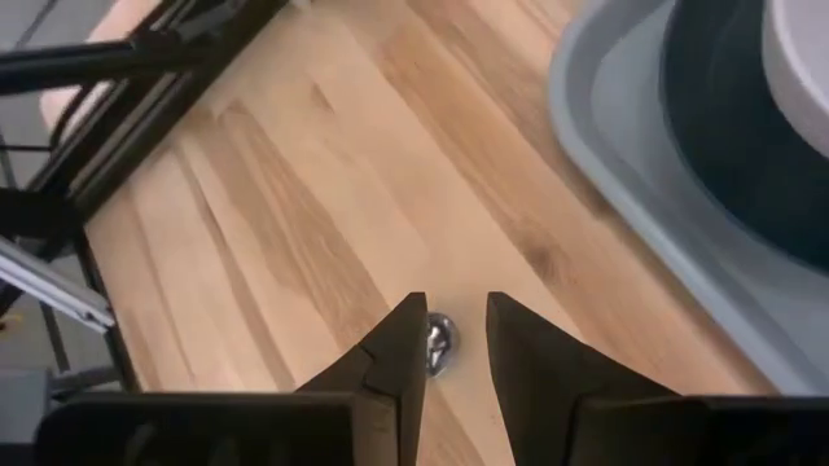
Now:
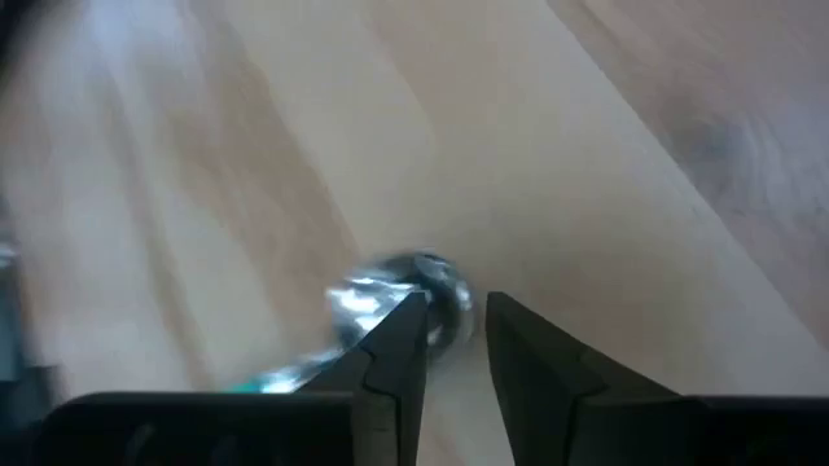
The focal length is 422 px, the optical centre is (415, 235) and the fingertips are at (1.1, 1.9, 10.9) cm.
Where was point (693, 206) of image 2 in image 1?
[537, 284]
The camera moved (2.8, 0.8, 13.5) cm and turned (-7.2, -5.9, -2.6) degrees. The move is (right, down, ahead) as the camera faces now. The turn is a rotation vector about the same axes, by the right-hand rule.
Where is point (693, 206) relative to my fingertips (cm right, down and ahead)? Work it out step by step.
Match in image 1: (537, 284)
Lens distortion: small
With the camera's turn undone = (537, 284) rotated by (7.2, 5.9, 2.6) degrees = (583, 238)
Parallax in x = 583 - 693 = -110 px
Pixels from centre = 583 - 415 = 168 px
Depth = (focal length * move right - pixels from centre * move ahead) / parallax = (422 * 2.8 - 168 * 13.5) / (-110) = (1181.6 - 2268) / (-110) = -1086.4 / (-110) = 9.9 cm
Right of the camera = (x - centre x) * depth / focal length = (693 - 415) * 9.9 / 422 = 6.5 cm
Down from the camera = (y - centre y) * depth / focal length = (206 - 235) * 9.9 / 422 = -0.7 cm
From the fingertips = (right, down, depth) - fingertips = (6.5, -0.7, 9.9) - (1.1, 1.9, 10.9) = (5.4, -2.6, -1.0) cm
Between the fingers? no
